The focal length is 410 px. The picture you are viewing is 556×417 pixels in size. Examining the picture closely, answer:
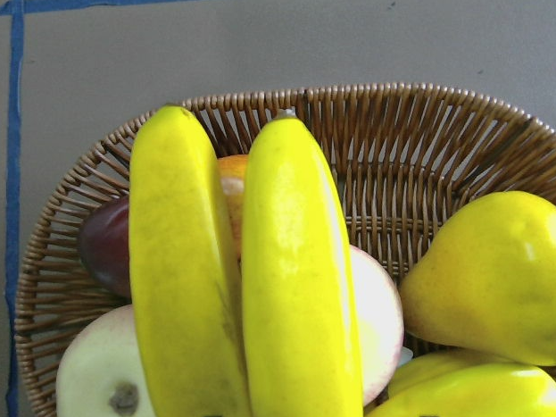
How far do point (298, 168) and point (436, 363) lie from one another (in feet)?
0.420

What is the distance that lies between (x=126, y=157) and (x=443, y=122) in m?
0.166

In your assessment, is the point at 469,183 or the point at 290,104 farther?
the point at 469,183

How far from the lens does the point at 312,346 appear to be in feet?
0.430

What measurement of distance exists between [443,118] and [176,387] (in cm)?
17.3

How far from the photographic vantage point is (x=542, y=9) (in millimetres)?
235

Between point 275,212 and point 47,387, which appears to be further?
point 47,387

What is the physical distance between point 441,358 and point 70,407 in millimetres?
174

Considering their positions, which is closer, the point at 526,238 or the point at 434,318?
the point at 526,238

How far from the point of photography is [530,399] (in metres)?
0.171

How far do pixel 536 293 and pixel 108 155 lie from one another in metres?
0.210

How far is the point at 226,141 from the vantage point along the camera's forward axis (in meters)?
0.225

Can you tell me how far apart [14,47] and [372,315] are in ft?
0.926

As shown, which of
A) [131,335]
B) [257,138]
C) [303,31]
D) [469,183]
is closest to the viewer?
[257,138]

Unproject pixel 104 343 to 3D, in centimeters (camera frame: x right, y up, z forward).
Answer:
(-7.6, -6.0, 18.3)

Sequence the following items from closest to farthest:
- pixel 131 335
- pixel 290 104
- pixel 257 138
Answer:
pixel 257 138 → pixel 131 335 → pixel 290 104

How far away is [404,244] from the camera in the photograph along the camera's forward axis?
23.1cm

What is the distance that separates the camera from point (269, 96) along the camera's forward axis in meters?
0.205

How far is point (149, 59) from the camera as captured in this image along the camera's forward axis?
263 mm

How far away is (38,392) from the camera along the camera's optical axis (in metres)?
0.220

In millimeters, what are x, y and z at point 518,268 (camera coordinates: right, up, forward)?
(95, -24, 162)

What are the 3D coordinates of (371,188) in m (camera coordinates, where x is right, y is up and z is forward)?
(0.053, 0.011, 0.234)

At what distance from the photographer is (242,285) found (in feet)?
0.479
